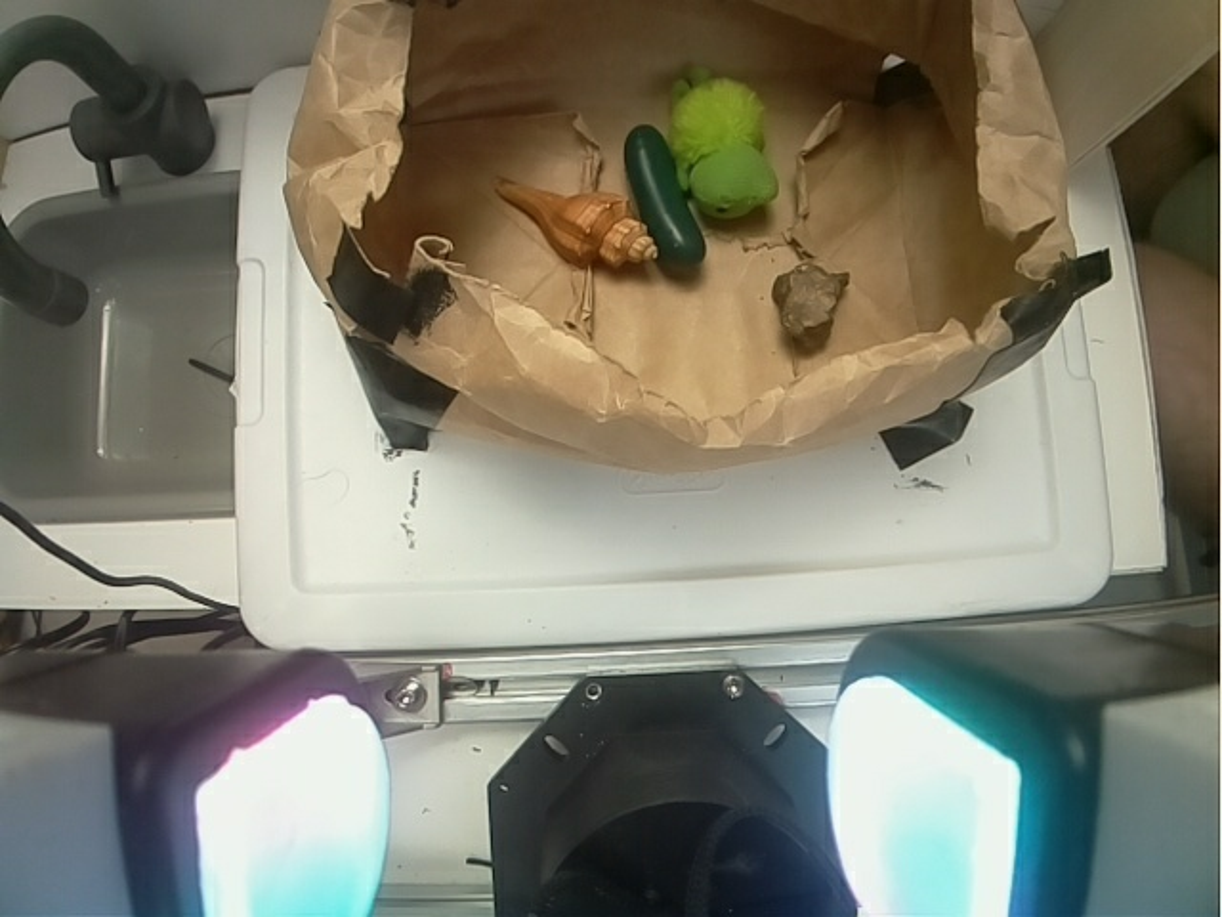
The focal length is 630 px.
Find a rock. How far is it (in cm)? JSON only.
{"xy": [814, 300], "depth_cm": 27.0}
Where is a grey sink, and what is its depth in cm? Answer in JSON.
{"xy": [117, 342], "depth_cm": 38.0}
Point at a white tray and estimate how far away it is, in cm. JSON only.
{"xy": [669, 554], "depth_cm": 28.5}
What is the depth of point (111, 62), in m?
0.264
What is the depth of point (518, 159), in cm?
30.4
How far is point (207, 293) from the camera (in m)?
0.379
